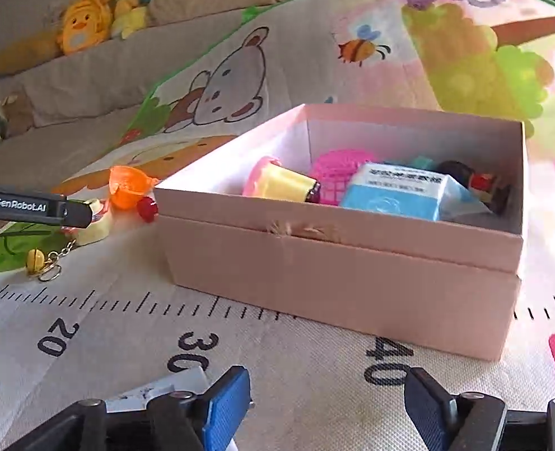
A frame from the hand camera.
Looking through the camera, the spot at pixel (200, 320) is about 0.234 metres away.
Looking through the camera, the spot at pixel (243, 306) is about 0.240 metres away.
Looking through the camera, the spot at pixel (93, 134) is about 1.134 metres away.
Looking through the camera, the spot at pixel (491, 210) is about 0.275 metres away.
